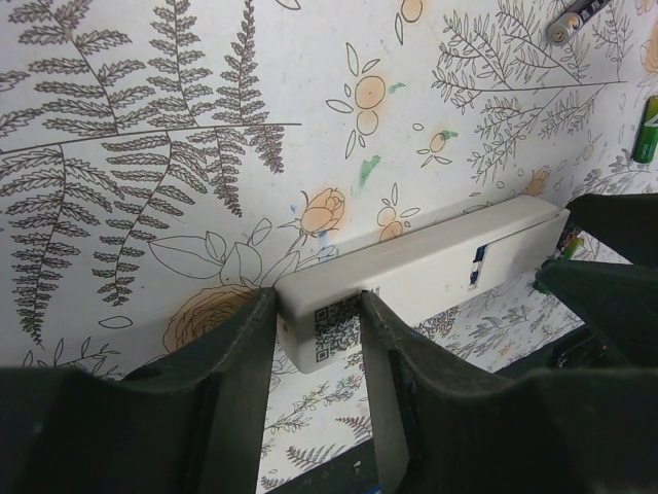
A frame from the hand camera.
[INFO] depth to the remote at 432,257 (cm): 16.2
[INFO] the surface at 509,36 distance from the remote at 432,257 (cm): 9.4
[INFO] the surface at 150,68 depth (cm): 9.8
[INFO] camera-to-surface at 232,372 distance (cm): 7.8
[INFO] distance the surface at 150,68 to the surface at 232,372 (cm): 7.6
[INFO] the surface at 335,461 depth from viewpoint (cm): 23.9
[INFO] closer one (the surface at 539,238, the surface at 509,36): surface at 509,36
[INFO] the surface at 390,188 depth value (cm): 16.1
